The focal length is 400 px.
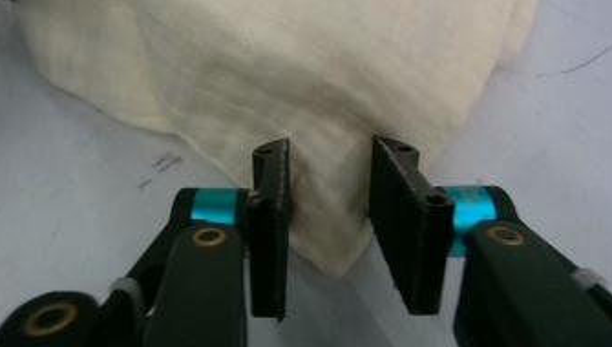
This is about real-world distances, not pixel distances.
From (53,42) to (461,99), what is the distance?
11.8 centimetres

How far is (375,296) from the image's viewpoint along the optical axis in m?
0.10

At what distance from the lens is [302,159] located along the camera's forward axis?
0.10 meters

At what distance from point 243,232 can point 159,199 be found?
2.15 inches

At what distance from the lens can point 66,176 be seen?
12.3 centimetres

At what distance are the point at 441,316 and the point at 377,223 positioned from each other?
30 mm

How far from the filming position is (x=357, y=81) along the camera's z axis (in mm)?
91

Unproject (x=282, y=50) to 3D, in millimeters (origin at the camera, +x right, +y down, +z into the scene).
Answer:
(-5, -28, 88)

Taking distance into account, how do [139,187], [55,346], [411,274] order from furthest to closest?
1. [139,187]
2. [411,274]
3. [55,346]

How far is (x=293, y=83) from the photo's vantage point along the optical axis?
0.298ft

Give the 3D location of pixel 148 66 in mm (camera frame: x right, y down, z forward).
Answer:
(-45, -30, 110)

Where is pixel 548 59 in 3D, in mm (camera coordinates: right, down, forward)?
(78, -37, 128)

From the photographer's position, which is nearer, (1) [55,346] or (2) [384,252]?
(1) [55,346]

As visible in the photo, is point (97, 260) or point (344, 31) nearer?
point (344, 31)

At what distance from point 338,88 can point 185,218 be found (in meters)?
0.04

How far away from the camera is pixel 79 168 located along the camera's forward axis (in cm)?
12.4

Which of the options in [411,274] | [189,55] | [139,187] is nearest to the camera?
[411,274]

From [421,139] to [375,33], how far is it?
0.090 feet

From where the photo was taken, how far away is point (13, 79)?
0.14 metres

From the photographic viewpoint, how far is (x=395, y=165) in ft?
0.26

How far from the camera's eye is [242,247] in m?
0.06

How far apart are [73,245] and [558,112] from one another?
0.485 ft
